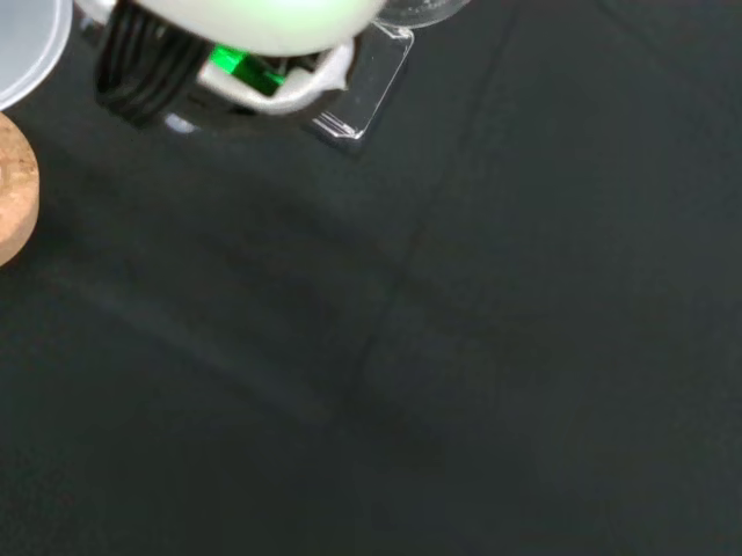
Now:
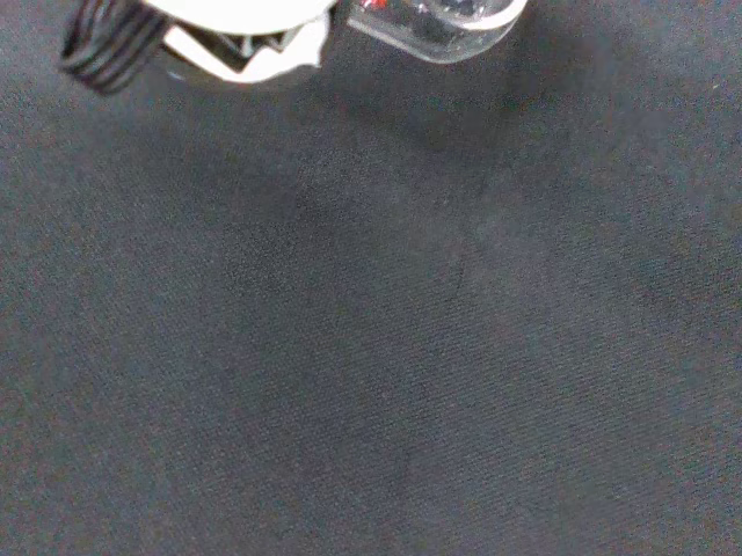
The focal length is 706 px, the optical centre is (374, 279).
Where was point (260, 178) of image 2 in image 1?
[250, 396]
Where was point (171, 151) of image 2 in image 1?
[215, 378]
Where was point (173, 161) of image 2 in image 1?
[215, 383]
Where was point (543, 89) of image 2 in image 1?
[372, 371]
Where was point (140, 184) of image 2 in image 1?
[201, 393]
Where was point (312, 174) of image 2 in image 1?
[272, 397]
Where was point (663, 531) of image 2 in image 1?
out of view
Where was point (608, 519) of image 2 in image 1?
out of view
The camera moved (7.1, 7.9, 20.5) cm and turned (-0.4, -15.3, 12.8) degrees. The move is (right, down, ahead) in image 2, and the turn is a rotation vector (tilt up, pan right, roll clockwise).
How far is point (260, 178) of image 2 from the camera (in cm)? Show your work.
In image 1: (250, 396)
Lens distortion: small
Corrected for the turn = (250, 396) rotated by (0.4, 15.3, -12.8) degrees = (467, 394)
Disparity in y = 394 - 178 = 216 px
Pixels from centre = 394 - 279 = 115 px
Depth = (focal length × move down - pixels from centre × move ahead) / disparity = (706 × 7.9 - 115 × 20.5) / 216 = (5577.4 - 2357.5) / 216 = 3219.9 / 216 = 14.9 cm
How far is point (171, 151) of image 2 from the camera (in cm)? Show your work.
In image 1: (215, 378)
Lens distortion: small
Corrected for the turn = (215, 378) rotated by (0.4, 15.3, -12.8) degrees = (429, 382)
Disparity in x = 429 - 171 = 258 px
Pixels from centre = 429 - 374 = 55 px
Depth = (focal length × move right - pixels from centre × move ahead) / disparity = (706 × 7.1 - 55 × 20.5) / 258 = (5012.6 - 1127.5) / 258 = 3885.1 / 258 = 15.1 cm
